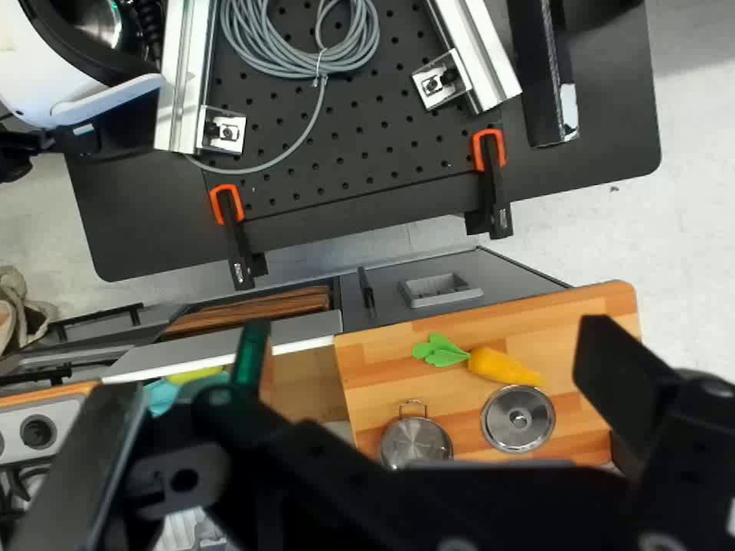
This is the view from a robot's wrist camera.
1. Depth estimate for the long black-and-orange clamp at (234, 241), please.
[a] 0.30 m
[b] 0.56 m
[b]
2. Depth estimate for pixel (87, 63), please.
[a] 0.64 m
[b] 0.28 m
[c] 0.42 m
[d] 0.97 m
[c]
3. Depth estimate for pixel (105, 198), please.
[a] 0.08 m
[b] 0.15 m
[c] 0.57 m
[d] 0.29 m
[c]
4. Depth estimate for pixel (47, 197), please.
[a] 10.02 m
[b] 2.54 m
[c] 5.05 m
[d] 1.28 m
[d]
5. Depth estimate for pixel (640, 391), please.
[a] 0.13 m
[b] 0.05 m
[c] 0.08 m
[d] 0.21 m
[a]
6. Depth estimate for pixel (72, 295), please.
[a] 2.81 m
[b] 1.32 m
[b]
